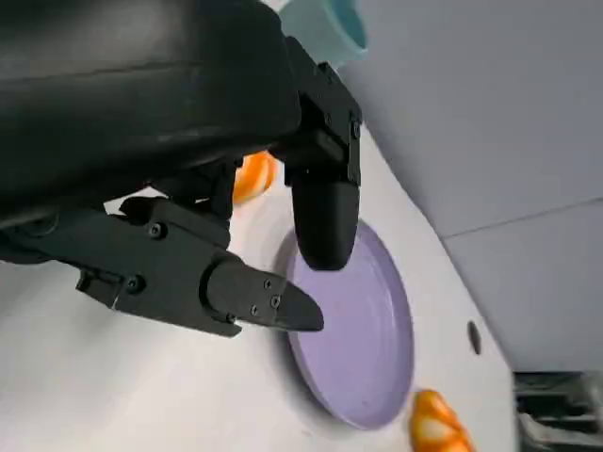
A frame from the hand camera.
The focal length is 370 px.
> Depth-wise, which is further back, the spot at (550,97) or the lavender plate at (368,349)?
the spot at (550,97)
> Between the spot at (14,410) and the spot at (497,128), what's closest to the camera?
the spot at (14,410)
> Depth of the spot at (494,435) from the viewer?
23.4 in
> Roughly how far is the lavender plate at (368,349) from the spot at (494,435) in the actual scene?
15.7 in
